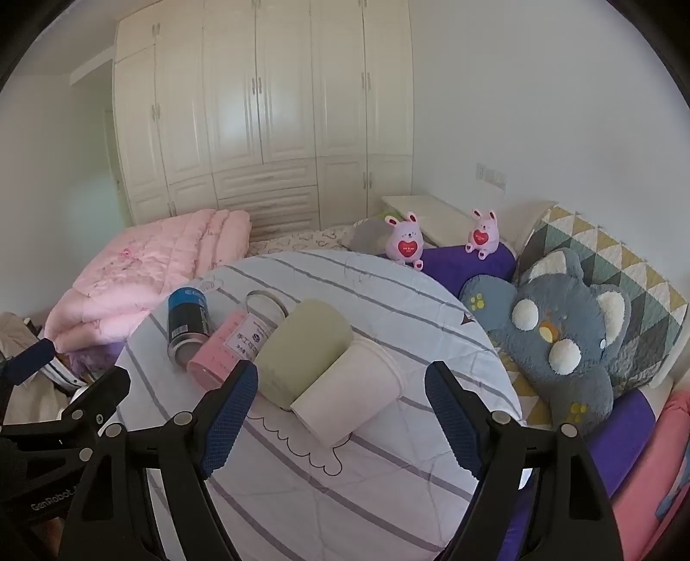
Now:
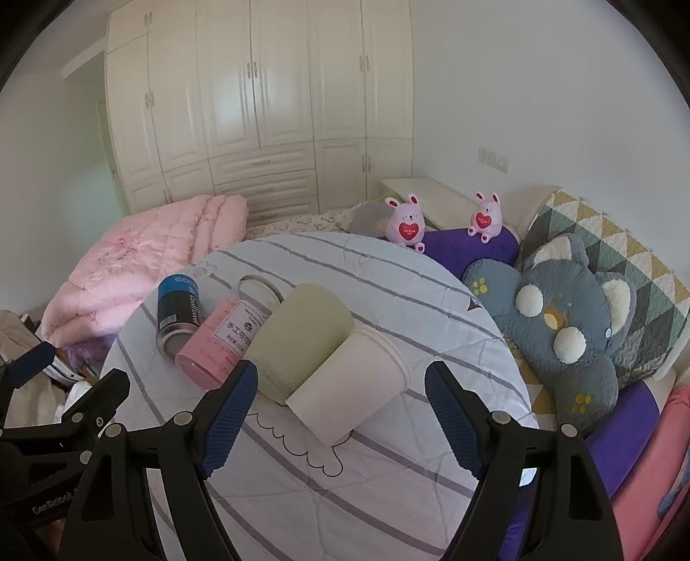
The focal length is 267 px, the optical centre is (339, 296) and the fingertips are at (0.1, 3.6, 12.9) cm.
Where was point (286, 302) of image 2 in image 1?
[291, 316]
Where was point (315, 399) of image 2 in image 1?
[318, 404]
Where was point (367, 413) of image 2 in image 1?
[365, 417]
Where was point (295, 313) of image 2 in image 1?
[299, 326]
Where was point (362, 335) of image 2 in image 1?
[361, 346]
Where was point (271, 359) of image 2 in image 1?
[276, 367]
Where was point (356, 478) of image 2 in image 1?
[355, 477]
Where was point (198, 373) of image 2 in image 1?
[208, 380]
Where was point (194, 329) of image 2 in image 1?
[204, 339]
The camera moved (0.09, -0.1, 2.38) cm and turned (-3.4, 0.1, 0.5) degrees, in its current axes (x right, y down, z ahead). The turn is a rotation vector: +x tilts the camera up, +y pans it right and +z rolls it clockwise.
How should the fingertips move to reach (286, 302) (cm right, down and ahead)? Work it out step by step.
Match in image 1: (291, 316)
Lens distortion: small
Corrected for the turn = (291, 316) rotated by (3.4, -0.1, -0.5) degrees = (291, 301)
Disparity in x = 291 - 286 = 5 px, too small to triangulate
Estimated depth: about 26.2 cm
Right of the camera = (x - centre x) * depth / focal length = (286 - 339) * 26.2 / 267 = -5.2 cm
Down from the camera = (y - centre y) * depth / focal length = (302 - 296) * 26.2 / 267 = 0.6 cm
Offset = (right, down, depth) - fingertips = (-5.2, 0.6, 26.2) - (0.1, 3.6, 12.9) = (-5.3, -3.0, 13.3) cm
Would closing now pinch that exact spot? no
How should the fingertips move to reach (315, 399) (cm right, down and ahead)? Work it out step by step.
Match in image 1: (318, 404)
Lens distortion: too large to triangulate
Estimated depth: about 19.1 cm
Right of the camera: about -1.8 cm
Down from the camera: about 7.8 cm
Offset = (right, down, depth) - fingertips = (-1.8, 7.8, 19.1) - (0.1, 3.6, 12.9) = (-1.9, 4.2, 6.2) cm
Would closing now pinch that exact spot? no
